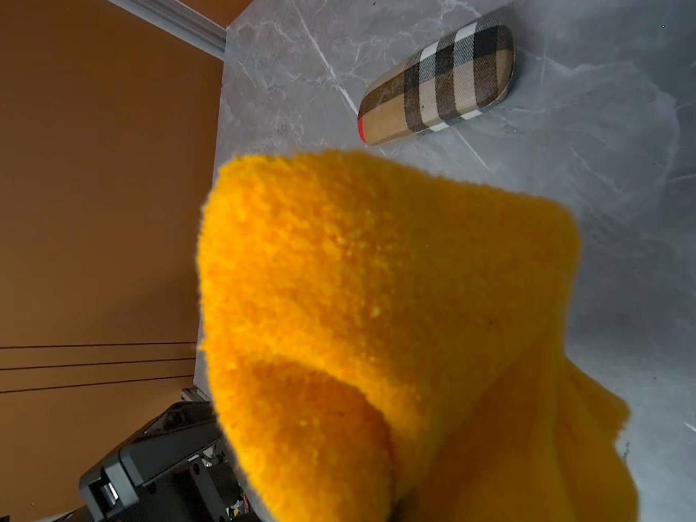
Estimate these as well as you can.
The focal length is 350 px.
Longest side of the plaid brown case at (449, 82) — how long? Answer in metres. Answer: That's around 0.154 metres.
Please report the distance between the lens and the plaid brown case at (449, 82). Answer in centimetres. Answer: That's 28.3 centimetres.
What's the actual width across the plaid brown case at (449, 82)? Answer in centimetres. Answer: About 6.6 centimetres.
